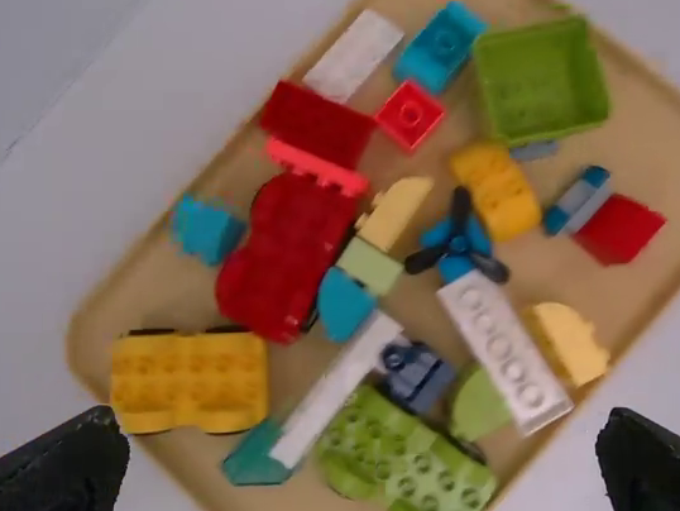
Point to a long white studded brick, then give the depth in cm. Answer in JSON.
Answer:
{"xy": [506, 347], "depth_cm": 28.3}

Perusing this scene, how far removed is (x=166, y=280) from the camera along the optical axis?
0.332 meters

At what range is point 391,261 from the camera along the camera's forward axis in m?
0.285

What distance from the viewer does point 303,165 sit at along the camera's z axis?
297mm

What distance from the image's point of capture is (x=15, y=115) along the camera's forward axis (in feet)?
1.137

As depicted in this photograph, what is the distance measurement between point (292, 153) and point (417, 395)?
0.519 feet

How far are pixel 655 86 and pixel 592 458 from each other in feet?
0.765

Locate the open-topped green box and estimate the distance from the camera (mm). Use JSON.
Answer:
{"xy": [541, 79], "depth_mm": 274}

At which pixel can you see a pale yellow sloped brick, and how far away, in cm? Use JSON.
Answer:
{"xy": [394, 213], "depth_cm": 28.8}

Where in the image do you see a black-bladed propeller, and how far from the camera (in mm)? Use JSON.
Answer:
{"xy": [458, 239], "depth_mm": 286}

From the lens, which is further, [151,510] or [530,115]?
[151,510]

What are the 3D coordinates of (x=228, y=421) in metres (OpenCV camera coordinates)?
(-0.062, 0.093, 0.276)

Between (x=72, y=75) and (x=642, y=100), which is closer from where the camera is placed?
(x=642, y=100)

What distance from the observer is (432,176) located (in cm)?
31.6

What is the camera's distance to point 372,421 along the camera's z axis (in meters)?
0.277

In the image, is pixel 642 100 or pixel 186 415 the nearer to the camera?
pixel 186 415

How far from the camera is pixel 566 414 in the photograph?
283 millimetres

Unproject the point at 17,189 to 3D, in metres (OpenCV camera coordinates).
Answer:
(-0.232, -0.048, 0.360)

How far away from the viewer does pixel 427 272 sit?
30.7 centimetres

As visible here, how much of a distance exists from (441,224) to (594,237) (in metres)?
0.087

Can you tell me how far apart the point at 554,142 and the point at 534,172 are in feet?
0.071
